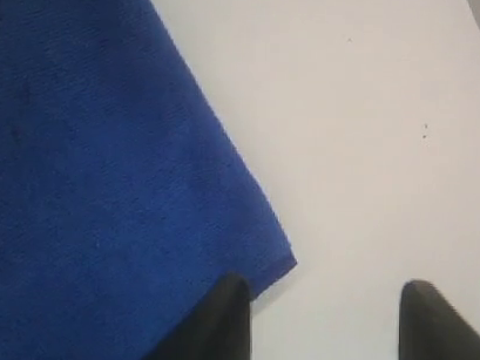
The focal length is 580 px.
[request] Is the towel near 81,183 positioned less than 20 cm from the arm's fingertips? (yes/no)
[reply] yes
